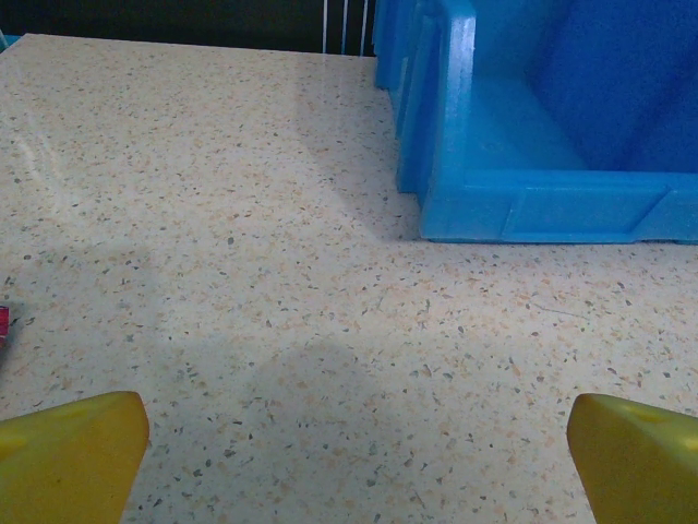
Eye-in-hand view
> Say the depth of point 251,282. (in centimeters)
21.0 centimetres
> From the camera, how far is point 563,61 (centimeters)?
31.3 centimetres
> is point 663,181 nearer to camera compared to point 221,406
No
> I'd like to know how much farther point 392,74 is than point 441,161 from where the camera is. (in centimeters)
14.6 centimetres
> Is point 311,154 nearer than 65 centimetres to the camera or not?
Yes
